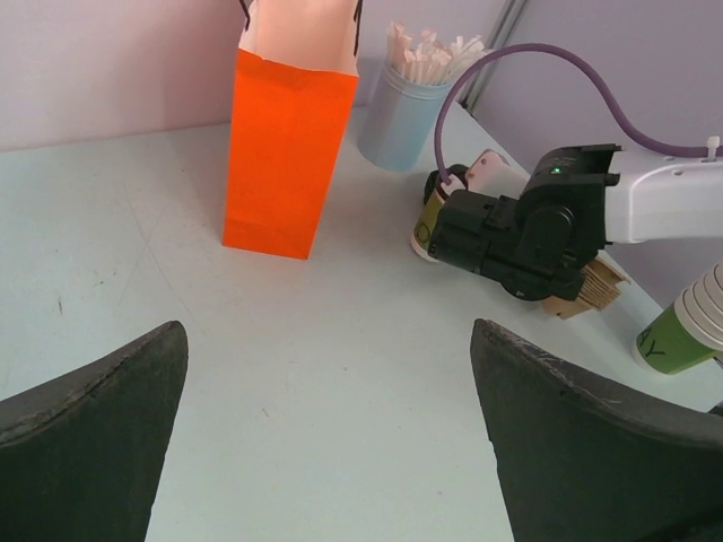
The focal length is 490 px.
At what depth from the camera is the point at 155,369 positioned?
0.12 m

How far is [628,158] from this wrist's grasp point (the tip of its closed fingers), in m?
0.32

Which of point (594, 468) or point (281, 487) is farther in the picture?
point (281, 487)

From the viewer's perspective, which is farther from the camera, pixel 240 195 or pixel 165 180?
pixel 165 180

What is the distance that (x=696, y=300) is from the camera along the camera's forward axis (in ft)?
1.97

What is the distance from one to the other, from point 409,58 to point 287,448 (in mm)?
515

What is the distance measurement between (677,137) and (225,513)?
0.81m

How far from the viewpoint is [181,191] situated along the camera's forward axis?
0.65 m

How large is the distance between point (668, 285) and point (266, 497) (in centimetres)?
73.0

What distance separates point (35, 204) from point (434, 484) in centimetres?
56.7

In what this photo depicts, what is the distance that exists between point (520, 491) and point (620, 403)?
0.04m

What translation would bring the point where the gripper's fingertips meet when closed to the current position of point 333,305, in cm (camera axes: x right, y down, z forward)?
(-2.6, 2.5, 45.6)

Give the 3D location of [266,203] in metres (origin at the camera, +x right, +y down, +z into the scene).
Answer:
(-0.112, -0.078, 0.556)

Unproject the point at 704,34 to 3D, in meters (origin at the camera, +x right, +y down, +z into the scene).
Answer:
(0.474, -0.328, 0.698)

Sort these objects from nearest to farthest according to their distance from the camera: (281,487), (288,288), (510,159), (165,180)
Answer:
(281,487)
(288,288)
(165,180)
(510,159)

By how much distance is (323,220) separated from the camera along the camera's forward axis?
27.22 inches

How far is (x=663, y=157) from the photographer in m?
0.36

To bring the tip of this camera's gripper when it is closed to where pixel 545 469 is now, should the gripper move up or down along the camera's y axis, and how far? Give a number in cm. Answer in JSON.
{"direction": "down", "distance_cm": 2.2}

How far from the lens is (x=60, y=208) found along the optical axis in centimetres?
57.8

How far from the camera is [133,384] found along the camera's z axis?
106mm

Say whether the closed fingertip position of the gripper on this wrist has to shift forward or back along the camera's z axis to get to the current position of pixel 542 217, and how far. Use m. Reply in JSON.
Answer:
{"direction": "forward", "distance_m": 0.226}

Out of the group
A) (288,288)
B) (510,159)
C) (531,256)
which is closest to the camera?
(531,256)

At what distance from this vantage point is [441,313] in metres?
0.64

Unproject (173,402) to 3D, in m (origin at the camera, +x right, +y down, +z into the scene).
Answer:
(-0.054, 0.037, 0.134)

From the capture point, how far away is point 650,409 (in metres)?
0.08

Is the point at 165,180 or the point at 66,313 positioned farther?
the point at 165,180

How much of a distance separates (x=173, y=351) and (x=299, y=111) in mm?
372
